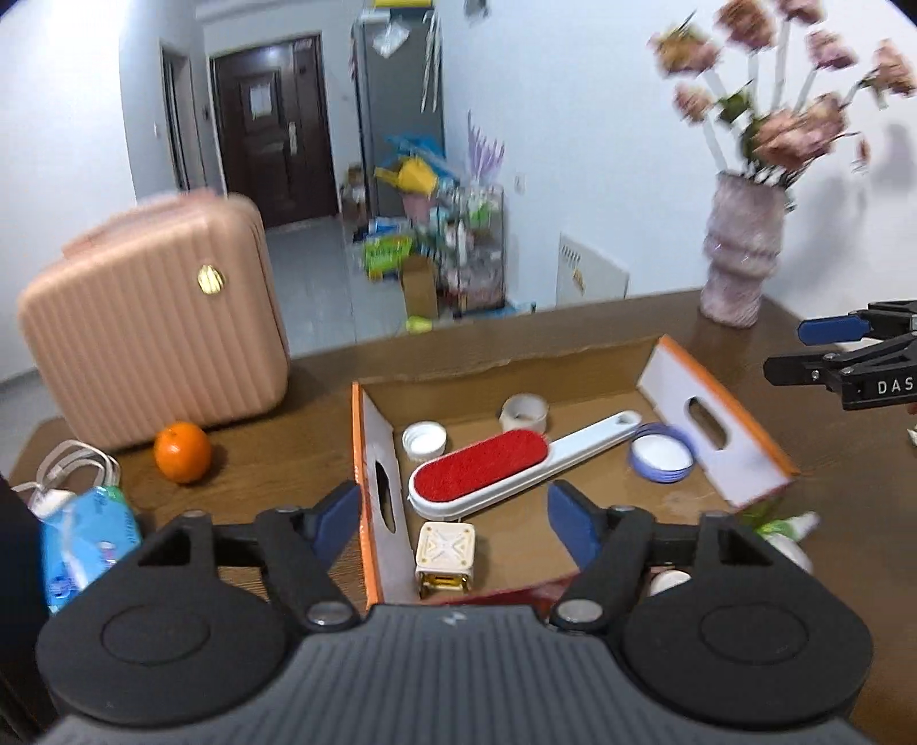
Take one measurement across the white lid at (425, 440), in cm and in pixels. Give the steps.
Real size: about 4.4 cm
Edges: (403, 450), (446, 431)
Apparent size = sqrt((446 - 403)^2 + (450 - 431)^2) = 47 px
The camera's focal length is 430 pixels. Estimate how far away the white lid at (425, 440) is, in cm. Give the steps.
Depth = focal length * real size / apparent size = 430 * 4.4 / 47 = 40.3 cm
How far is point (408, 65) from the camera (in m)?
2.191
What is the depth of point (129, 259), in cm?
29.7
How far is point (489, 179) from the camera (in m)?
2.011
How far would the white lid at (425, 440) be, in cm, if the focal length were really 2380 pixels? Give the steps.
Depth = focal length * real size / apparent size = 2380 * 4.4 / 47 = 222.8 cm
